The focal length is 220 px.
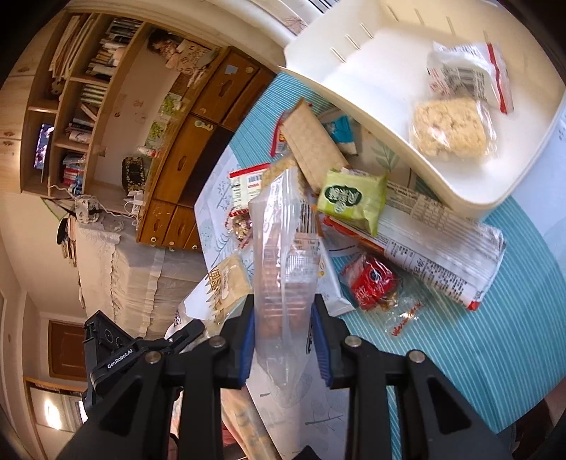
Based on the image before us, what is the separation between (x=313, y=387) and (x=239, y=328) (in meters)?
0.200

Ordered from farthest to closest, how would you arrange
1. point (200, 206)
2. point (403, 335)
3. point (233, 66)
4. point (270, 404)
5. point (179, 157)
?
point (179, 157), point (233, 66), point (200, 206), point (270, 404), point (403, 335)

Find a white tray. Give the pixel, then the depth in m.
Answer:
[353, 84], 0.232 m

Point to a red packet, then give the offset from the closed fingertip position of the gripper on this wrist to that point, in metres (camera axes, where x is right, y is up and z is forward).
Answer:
(371, 283), offset (0.072, 0.004, 0.037)

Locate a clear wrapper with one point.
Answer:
(283, 247)

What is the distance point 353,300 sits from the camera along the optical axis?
0.676 feet

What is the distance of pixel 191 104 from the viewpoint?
0.729 metres

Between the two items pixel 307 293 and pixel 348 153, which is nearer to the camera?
pixel 307 293

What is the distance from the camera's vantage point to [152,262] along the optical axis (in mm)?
1248

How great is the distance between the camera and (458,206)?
0.097 m

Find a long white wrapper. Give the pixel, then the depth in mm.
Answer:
(442,247), 120 mm

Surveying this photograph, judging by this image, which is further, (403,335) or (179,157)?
(179,157)

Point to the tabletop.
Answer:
[495,335]

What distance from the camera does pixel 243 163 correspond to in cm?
40.2

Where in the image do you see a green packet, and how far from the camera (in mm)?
(350,199), 164 mm

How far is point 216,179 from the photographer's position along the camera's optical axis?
18.95 inches

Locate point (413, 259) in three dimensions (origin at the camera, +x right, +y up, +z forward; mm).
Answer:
(94, -12, 136)

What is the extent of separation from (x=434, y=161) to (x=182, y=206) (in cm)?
120.7

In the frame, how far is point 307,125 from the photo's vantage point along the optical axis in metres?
0.234

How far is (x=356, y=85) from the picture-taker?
0.229m

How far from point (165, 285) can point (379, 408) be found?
1.596 meters

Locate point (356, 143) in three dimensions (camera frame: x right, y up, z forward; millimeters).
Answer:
(86, 120, 228)

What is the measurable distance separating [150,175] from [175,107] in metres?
0.484
